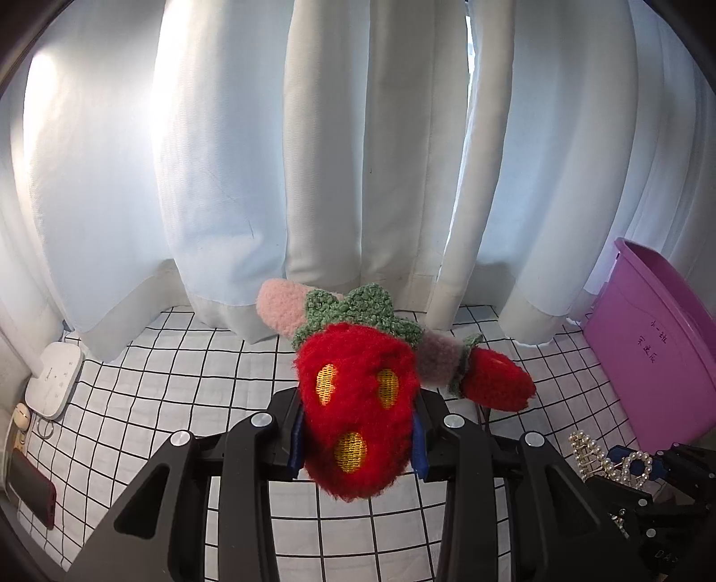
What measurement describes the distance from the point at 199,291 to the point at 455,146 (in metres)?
0.327

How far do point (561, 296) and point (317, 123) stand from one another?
1.142 feet

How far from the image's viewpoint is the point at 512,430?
259 mm

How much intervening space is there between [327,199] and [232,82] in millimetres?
143

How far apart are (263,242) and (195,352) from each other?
182 mm

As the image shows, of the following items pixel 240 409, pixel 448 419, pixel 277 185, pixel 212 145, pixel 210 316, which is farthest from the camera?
pixel 210 316

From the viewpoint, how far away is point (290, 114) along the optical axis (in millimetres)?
182

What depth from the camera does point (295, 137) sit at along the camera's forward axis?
0.638 ft

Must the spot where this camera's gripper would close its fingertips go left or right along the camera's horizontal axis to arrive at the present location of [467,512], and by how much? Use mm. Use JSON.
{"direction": "right", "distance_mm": 24}

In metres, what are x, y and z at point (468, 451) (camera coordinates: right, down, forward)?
(0.030, 0.042, 0.063)

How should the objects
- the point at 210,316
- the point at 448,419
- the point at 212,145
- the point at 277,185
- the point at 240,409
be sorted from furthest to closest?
the point at 210,316
the point at 240,409
the point at 277,185
the point at 212,145
the point at 448,419

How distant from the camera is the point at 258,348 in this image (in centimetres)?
33.3

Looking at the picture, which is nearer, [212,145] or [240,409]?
[212,145]

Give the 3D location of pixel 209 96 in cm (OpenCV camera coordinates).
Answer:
(-11.8, -16.1, 15.0)

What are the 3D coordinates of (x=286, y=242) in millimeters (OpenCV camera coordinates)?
(-75, -60, 277)

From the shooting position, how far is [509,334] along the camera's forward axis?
369 millimetres

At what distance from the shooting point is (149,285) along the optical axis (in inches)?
12.57

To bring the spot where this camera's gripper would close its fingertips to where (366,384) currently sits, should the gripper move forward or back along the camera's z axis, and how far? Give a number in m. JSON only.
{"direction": "back", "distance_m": 0.042}

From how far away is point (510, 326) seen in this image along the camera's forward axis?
0.364m

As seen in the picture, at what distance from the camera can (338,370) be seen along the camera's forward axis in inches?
3.64

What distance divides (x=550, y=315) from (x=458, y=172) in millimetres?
231

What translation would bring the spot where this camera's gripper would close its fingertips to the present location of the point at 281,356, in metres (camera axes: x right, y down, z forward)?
(-0.095, 0.035, 0.196)

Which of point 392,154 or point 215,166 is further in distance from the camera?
point 392,154

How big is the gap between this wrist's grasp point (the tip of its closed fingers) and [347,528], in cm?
17.8

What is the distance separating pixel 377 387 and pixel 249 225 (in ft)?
0.707

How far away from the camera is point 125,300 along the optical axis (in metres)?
0.282

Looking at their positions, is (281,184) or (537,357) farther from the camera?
(537,357)
